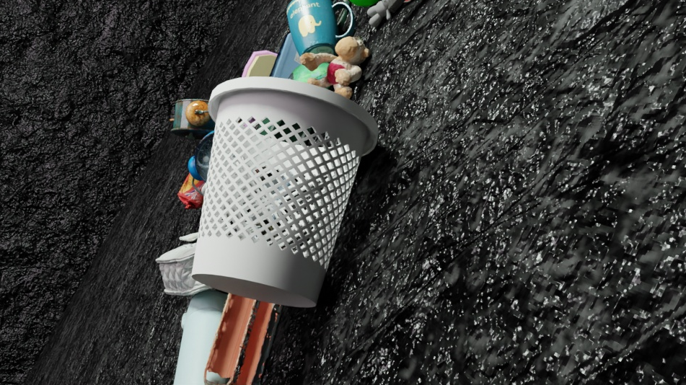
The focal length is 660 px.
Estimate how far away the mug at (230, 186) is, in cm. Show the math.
Edges: (232, 154), (232, 216)
True size ~ 10.5 cm
Size in the image = 216 - 154 = 62 px
Distance from the camera = focal length * true size / size in the image = 660 * 10.5 / 62 = 111.8 cm
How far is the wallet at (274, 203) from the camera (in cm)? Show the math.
Edges: (271, 177), (271, 226)
True size ~ 7.3 cm
Size in the image = 226 - 177 = 49 px
Distance from the camera = focal length * true size / size in the image = 660 * 7.3 / 49 = 98.3 cm
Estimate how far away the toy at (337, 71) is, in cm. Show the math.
Edges: (301, 54), (360, 77)
True size ~ 8.9 cm
Size in the image = sqrt((360 - 301)**2 + (77 - 54)**2) = 63 px
Distance from the camera = focal length * true size / size in the image = 660 * 8.9 / 63 = 93.2 cm
